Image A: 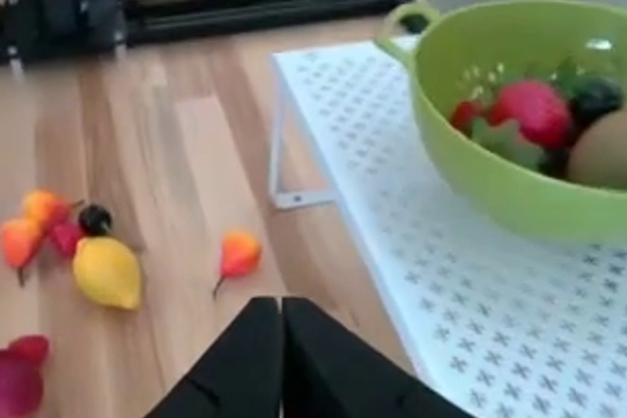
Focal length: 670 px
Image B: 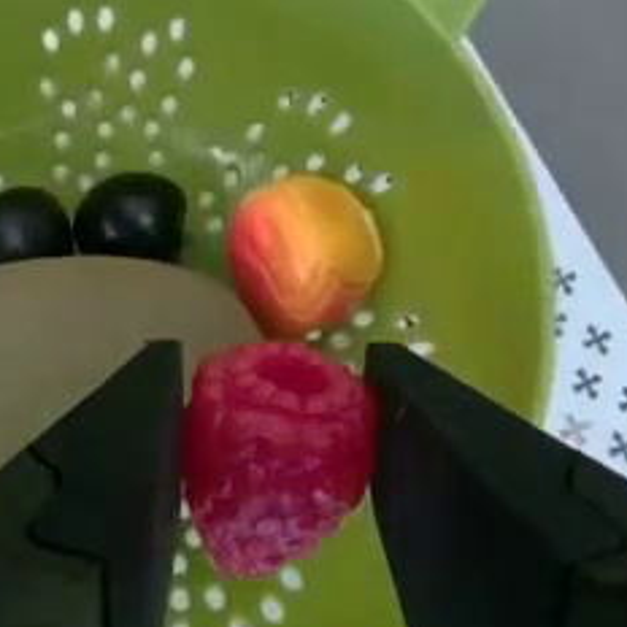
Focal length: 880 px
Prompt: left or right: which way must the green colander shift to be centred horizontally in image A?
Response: Left.

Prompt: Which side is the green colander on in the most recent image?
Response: Left.

